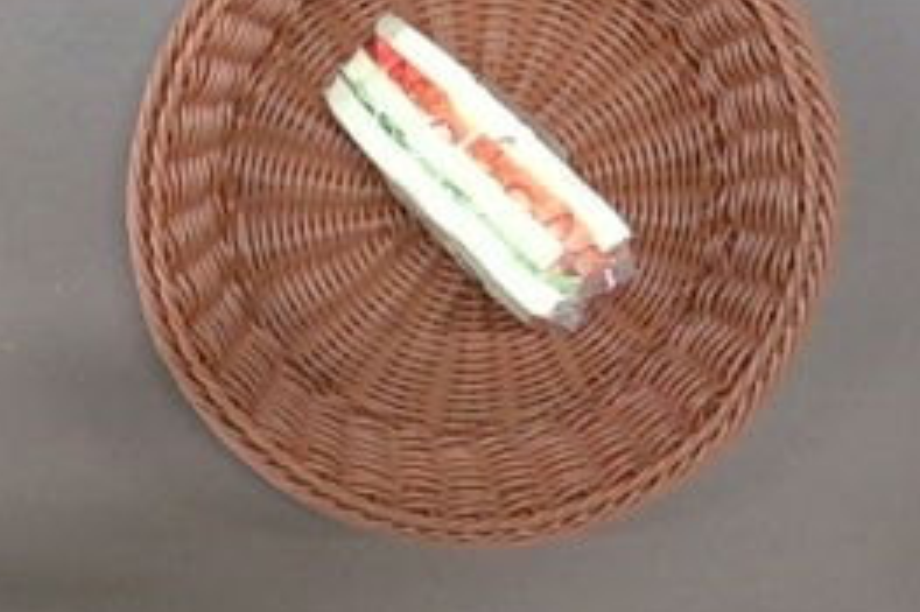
If the round reddish-brown basket @ (243, 319) were used as a stand-in for the size of the sandwich, would that underestimate or overestimate the size of the sandwich?
Answer:
overestimate
Should the robot plan a wider path for the round reddish-brown basket @ (243, 319) than for the sandwich?
Answer:
yes
Rotate the picture 90 degrees anticlockwise: which edge, bottom or top, is the round reddish-brown basket @ (243, 319) now closer to?
Answer:
bottom
